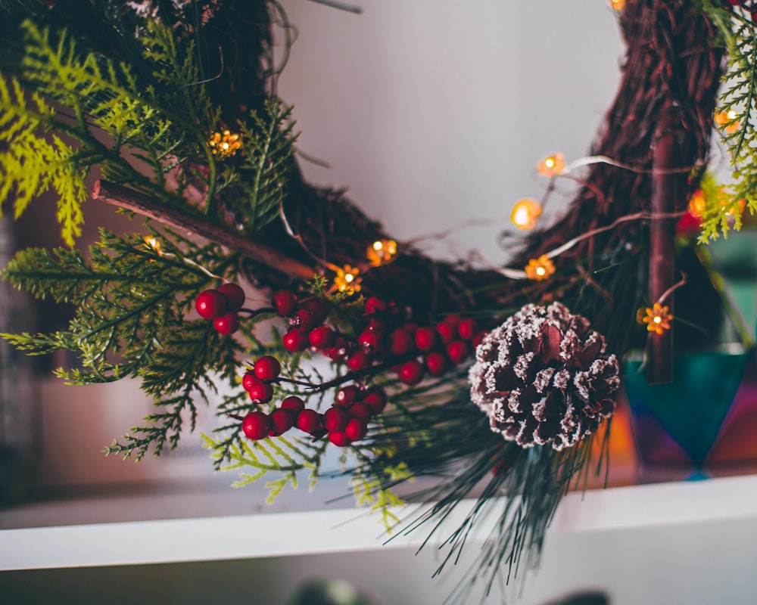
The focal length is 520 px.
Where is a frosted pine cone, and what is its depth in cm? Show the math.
Location: (544, 378)
Edge pixels: (476, 355), (614, 402)
Size in the image = √((614 − 476)² + (402 − 355)²) = 146 px
True size ≈ 5.2 cm
Distance = focal length × true size / size in the image = 520 × 5.2 / 146 = 18.5 cm
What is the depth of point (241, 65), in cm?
20.8
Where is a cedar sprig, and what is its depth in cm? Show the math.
Location: (263, 165)
Edge pixels: (248, 231), (277, 100)
Size in the image = √((277 − 248)² + (231 − 100)²) = 134 px
True size ≈ 5.2 cm
Distance = focal length × true size / size in the image = 520 × 5.2 / 134 = 20.2 cm
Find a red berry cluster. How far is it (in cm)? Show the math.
Location: (360, 362)
Edge pixels: (251, 396), (476, 324)
Size in the image = √((476 − 251)² + (396 − 324)²) = 236 px
True size ≈ 9.2 cm
Distance = focal length × true size / size in the image = 520 × 9.2 / 236 = 20.3 cm
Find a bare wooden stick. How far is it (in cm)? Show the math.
Location: (665, 237)
Edge pixels: (658, 380), (669, 110)
Size in the image = √((669 − 658)² + (380 − 110)²) = 270 px
True size ≈ 11.2 cm
Distance = focal length × true size / size in the image = 520 × 11.2 / 270 = 21.6 cm
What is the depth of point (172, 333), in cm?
19.6
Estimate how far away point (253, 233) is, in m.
0.20
